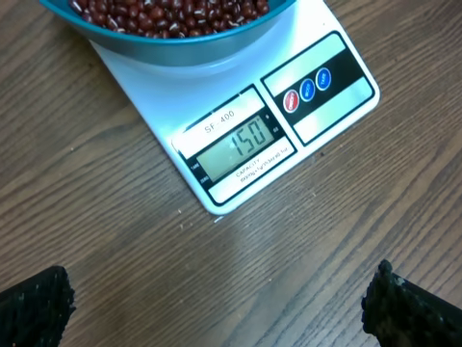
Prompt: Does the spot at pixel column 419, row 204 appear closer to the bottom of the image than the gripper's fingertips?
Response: No.

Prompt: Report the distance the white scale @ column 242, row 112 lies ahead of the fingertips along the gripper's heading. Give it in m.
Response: I'd say 0.137 meters.

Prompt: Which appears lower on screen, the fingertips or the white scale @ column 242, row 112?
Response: In the image, the fingertips appear lower than the white scale @ column 242, row 112.

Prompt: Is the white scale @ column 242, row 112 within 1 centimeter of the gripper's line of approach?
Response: No

